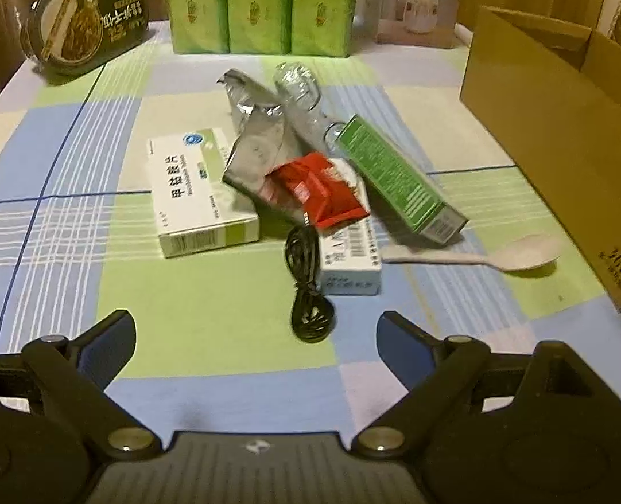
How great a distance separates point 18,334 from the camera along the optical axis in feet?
0.753

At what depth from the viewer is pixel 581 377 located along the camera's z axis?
0.253 ft

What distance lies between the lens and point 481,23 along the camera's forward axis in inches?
16.22

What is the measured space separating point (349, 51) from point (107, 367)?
0.552m

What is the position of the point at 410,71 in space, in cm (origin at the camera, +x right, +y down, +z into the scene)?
(14.2, -24.3, 54.2)

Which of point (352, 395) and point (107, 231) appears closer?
point (352, 395)

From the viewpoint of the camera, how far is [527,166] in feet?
1.295

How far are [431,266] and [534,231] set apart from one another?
0.121 metres

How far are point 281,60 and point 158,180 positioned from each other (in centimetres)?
30.8

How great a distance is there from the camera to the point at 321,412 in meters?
0.226

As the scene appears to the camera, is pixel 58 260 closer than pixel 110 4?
Yes

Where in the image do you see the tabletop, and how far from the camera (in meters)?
(46, 249), 0.281 meters

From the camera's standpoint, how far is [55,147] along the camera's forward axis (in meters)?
0.364

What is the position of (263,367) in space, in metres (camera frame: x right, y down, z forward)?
(-0.026, 0.067, 0.243)

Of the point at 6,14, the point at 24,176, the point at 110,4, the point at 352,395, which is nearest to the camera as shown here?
the point at 352,395

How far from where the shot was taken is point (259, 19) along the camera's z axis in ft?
1.635

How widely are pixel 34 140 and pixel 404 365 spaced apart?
0.425 metres

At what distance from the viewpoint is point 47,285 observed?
0.260 m
